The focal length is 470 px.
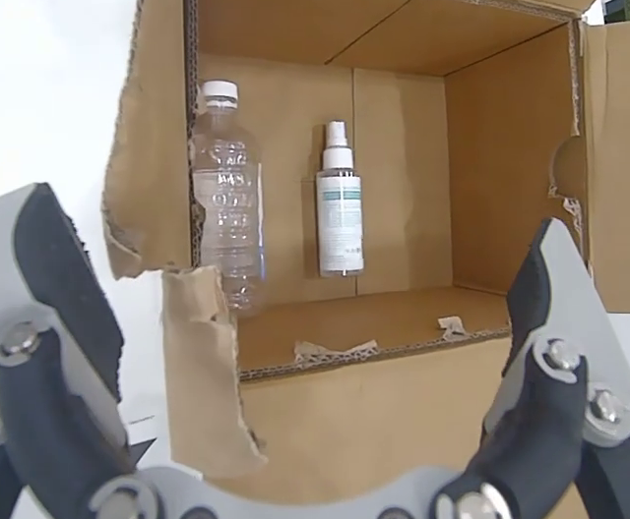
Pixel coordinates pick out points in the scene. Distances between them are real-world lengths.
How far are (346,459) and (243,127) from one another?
274 millimetres

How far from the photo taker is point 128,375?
1.268ft

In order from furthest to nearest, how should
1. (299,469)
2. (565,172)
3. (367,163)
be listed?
(367,163), (565,172), (299,469)

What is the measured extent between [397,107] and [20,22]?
34.1 centimetres

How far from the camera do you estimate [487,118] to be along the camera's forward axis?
0.439 m

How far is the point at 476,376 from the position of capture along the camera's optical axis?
0.310 m

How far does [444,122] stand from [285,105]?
180mm

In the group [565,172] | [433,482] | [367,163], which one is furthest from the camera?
[367,163]

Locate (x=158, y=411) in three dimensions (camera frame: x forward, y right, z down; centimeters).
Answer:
(39.8, -12.9, 12.5)

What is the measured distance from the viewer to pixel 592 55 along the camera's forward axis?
1.142 feet

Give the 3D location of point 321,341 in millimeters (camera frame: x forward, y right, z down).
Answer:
(311, 4, 52)

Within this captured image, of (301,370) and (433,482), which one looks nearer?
(433,482)

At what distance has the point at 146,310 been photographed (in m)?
0.387

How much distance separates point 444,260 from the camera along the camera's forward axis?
1.648 ft

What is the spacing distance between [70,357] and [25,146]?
0.328 m

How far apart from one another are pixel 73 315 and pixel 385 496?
6.4cm

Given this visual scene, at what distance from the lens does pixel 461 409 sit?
30.2cm

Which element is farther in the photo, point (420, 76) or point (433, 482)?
point (420, 76)

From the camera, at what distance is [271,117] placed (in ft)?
1.358

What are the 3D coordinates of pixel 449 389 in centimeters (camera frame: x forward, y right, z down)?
(30.1, 8.2, 7.9)

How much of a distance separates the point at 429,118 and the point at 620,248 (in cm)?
21.6

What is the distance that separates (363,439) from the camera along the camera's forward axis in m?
0.274

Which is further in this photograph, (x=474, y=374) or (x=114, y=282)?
(x=114, y=282)
